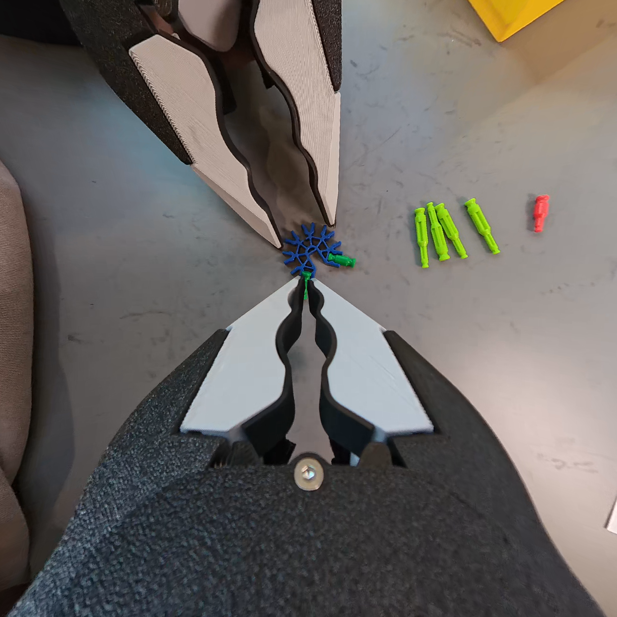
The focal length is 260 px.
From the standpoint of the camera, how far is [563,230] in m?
0.162

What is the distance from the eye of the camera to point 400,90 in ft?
0.550

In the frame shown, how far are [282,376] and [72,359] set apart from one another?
18.1 cm

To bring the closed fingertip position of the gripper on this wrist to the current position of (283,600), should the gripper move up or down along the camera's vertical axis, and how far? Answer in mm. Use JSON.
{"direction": "down", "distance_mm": 57}

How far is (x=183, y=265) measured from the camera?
6.81 inches

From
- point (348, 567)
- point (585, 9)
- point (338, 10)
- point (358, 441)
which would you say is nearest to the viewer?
point (348, 567)

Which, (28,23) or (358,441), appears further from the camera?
(28,23)

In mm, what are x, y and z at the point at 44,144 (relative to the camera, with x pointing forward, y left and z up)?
(177, 181, 112)

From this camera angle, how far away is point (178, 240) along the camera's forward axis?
0.173m

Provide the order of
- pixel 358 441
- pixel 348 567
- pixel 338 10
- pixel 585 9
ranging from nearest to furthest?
1. pixel 348 567
2. pixel 358 441
3. pixel 338 10
4. pixel 585 9

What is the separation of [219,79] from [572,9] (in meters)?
0.225

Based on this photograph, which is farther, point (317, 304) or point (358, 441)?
point (317, 304)

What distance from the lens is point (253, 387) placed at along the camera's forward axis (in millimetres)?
75

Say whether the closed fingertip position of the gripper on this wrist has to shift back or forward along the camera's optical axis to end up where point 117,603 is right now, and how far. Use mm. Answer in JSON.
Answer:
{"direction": "back", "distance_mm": 115}

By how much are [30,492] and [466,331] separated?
30.9 centimetres

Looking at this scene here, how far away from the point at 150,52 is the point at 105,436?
0.212 metres

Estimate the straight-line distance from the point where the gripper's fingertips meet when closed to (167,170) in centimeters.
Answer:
12.4

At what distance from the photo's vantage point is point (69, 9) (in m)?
0.088

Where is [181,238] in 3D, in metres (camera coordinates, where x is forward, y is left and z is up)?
(0.173, 0.085, 0.047)

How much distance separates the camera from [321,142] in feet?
0.414

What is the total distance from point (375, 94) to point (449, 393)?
0.189 m

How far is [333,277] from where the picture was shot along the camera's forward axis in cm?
16.9

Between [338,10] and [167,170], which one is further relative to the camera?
[167,170]

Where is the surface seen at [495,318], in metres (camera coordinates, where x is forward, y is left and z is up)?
(0.164, -0.119, -0.006)

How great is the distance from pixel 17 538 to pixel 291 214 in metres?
0.271

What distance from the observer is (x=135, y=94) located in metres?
0.104

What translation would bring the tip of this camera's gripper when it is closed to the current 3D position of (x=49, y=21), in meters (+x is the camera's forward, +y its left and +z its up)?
(0.014, 0.167, 0.170)
